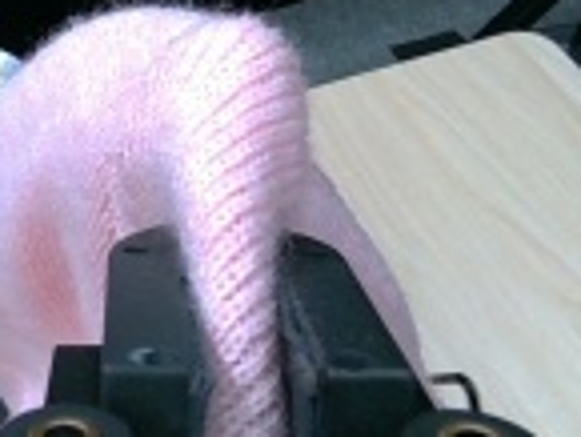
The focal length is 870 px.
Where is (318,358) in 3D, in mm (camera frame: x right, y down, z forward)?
(2, 13, 82)

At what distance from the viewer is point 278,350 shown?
91 mm

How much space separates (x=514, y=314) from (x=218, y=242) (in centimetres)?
42.3

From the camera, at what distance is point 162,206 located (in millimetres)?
115

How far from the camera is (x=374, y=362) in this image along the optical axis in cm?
8.2

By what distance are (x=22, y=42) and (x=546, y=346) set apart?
954 mm

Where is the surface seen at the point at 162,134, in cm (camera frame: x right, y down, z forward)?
(-1.7, -1.1, 11.3)

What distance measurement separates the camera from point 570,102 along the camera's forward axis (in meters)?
0.605

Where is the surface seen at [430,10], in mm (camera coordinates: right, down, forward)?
(240, -371, 1628)

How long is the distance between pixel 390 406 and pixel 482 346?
1.362 feet

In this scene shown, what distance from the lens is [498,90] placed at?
0.611 metres

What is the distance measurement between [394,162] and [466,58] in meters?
0.115

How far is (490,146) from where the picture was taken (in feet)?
1.897

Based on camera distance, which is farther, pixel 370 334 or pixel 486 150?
pixel 486 150

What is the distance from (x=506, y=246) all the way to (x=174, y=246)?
0.440m

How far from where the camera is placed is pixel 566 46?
166.5 cm

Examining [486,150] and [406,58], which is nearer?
[486,150]

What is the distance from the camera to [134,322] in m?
0.086

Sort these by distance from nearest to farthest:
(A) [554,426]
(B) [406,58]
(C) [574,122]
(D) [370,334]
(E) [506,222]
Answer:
(D) [370,334]
(A) [554,426]
(E) [506,222]
(C) [574,122]
(B) [406,58]

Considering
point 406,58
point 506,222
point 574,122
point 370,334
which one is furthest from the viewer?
point 406,58

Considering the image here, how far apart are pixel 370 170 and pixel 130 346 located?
1.596ft

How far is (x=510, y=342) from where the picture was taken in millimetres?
485

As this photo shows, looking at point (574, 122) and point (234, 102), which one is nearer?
point (234, 102)
